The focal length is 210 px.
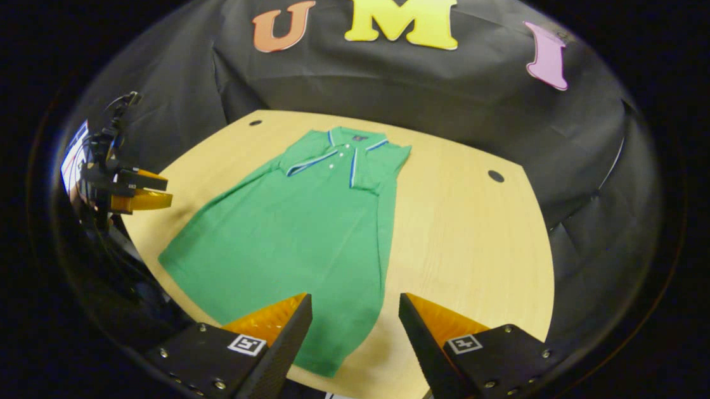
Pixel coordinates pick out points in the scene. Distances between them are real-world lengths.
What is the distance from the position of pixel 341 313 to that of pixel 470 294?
0.19 metres

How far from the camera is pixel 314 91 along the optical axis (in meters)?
0.67

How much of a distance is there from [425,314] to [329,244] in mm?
217

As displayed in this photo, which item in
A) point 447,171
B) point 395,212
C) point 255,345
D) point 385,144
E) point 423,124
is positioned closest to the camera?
point 255,345

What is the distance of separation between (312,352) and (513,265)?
35.5cm

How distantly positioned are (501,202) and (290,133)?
25.11 inches

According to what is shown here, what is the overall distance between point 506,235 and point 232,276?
0.49 meters

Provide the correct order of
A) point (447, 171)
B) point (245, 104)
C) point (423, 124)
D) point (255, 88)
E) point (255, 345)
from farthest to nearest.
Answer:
1. point (245, 104)
2. point (255, 88)
3. point (423, 124)
4. point (447, 171)
5. point (255, 345)

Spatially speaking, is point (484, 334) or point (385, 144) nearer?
point (484, 334)

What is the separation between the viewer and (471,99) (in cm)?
47.5

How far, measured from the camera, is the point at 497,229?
1.069 feet

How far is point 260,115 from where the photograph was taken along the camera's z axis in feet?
2.54

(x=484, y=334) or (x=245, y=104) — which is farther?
(x=245, y=104)

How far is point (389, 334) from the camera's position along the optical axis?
0.20m

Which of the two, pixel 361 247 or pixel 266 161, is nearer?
pixel 361 247

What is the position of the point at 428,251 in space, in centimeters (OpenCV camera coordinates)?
(11.7, 9.1, 29.7)

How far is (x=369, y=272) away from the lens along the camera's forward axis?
0.880 feet

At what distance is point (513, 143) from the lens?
19.84 inches

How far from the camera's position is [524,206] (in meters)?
0.38

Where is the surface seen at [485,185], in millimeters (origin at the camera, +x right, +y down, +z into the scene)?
(325, -42, 432)

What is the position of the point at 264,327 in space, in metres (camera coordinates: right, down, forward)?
(-0.050, 0.079, 0.083)

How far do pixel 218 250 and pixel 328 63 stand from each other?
0.71 metres

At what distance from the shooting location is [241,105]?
2.586ft
